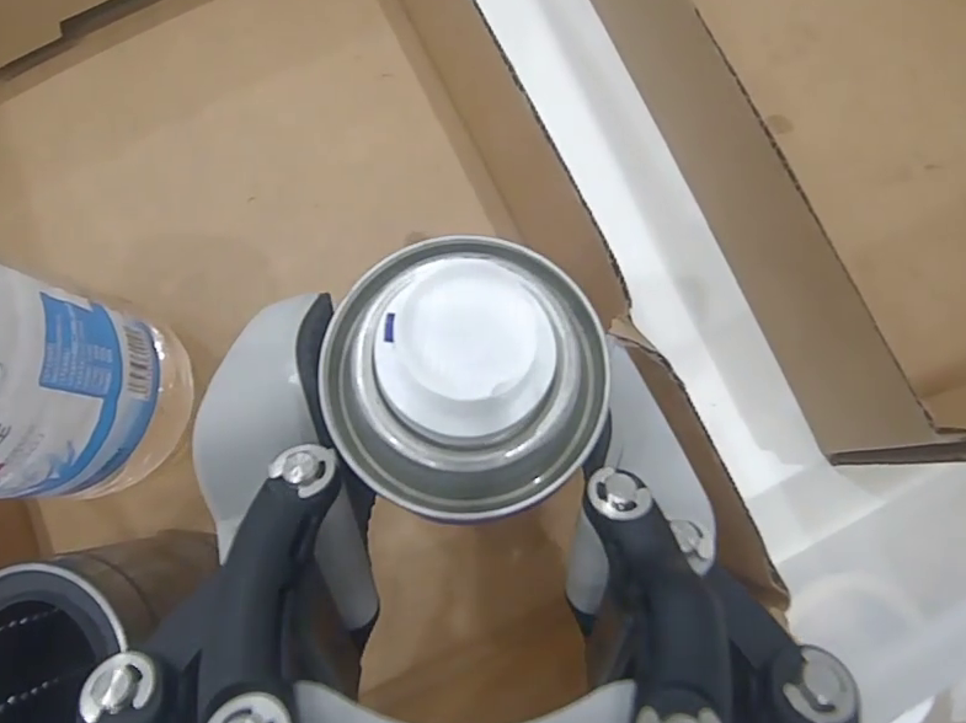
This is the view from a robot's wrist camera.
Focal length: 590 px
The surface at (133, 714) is thirteen centimetres above the work surface.
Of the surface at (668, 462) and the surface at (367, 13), the surface at (668, 462) is higher.
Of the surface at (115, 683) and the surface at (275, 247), the surface at (275, 247) is lower.
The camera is twenty centimetres above the work surface.
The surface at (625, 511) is eleven centimetres above the work surface.
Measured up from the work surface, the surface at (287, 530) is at twelve centimetres.
